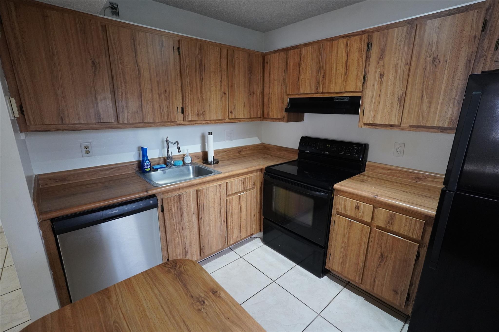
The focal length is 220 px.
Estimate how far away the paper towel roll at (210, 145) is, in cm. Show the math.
Edge pixels: (209, 131), (210, 162)
Actual size ≈ 34.5 cm
Size in pixels = sqrt((210 - 209)^2 + (162 - 131)^2) = 31 px
Depth = focal length * actual size / size in pixels = 220 * 34.5 / 31 = 244.8 cm
